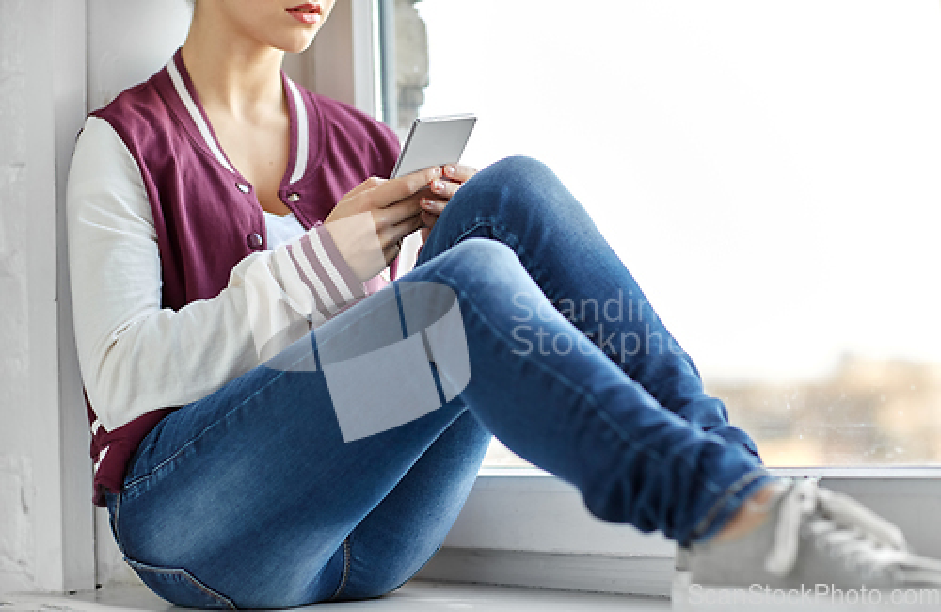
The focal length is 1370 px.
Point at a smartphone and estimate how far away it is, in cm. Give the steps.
Pixel: (433, 142)
Edge pixels: (392, 172), (475, 117)
Span in pixels = √((475 - 392)² + (172 - 117)²) = 100 px
Actual span ≈ 12.0 cm
Depth = focal length × actual span / span in pixels = 1370 × 12.0 / 100 = 164.4 cm
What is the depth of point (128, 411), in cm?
156.0
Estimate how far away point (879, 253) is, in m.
1.68
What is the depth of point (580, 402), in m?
1.25
